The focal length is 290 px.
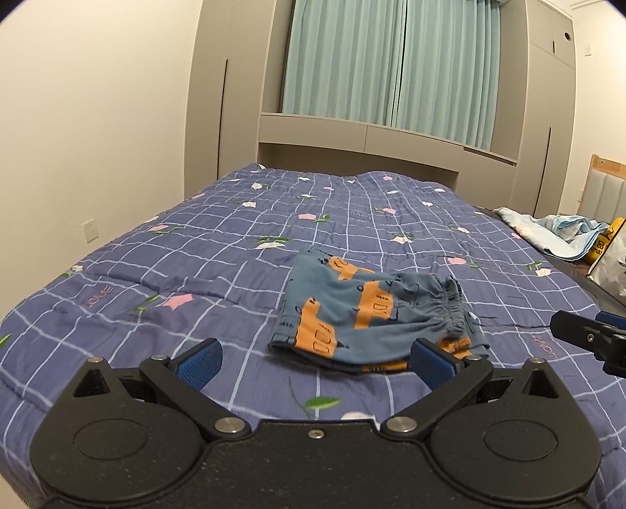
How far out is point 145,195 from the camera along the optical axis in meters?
1.492

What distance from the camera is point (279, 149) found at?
6.383 ft

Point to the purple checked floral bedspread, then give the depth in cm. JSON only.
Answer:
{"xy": [219, 274], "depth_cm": 39.3}

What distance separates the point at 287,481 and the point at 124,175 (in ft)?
5.533

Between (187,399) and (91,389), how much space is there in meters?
0.040

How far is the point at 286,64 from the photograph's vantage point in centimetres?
191.7

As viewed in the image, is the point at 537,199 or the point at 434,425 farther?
the point at 537,199

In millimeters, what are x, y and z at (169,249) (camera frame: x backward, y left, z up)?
(-439, 242, 34)

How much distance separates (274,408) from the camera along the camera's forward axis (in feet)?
0.694

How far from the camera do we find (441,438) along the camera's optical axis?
0.052m

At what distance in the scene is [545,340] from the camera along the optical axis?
1.001 feet

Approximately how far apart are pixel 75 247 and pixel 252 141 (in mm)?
1274

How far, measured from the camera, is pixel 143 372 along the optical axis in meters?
0.079

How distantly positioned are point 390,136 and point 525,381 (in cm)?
191.4

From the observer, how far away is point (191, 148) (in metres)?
1.807

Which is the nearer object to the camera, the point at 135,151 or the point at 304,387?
the point at 304,387

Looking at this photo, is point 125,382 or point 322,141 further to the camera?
point 322,141

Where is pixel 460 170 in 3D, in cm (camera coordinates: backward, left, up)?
(-175.0, -98.0, 67.9)
